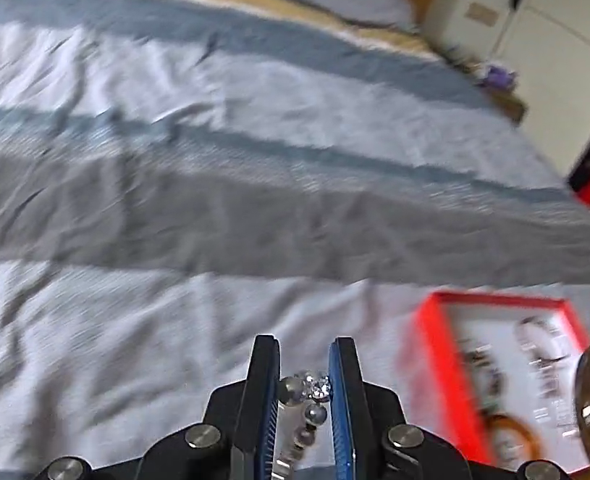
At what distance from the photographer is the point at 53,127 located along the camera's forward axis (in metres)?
0.476

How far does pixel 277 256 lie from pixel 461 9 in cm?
191.1

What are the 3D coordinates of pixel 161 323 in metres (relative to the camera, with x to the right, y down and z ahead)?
(-0.106, 0.066, 0.339)

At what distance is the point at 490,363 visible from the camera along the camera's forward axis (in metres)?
0.412

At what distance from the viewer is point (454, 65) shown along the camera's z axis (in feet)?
5.888

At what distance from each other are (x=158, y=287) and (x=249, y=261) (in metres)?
0.095

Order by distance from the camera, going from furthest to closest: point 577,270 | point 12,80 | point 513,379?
point 577,270 → point 12,80 → point 513,379

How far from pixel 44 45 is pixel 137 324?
59.6cm

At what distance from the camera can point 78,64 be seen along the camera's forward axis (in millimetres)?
607

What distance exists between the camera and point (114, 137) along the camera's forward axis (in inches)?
19.44

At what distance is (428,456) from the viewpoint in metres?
0.071

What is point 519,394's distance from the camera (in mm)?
393

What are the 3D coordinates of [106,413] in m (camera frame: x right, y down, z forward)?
(-0.128, 0.118, 0.268)

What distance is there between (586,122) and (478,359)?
152.9cm

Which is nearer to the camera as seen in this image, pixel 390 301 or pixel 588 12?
pixel 390 301

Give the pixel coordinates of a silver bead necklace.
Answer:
(307, 412)

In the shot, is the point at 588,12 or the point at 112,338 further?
the point at 588,12

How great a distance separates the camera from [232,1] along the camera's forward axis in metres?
1.110

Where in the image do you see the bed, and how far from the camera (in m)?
(77, 177), 0.427 m
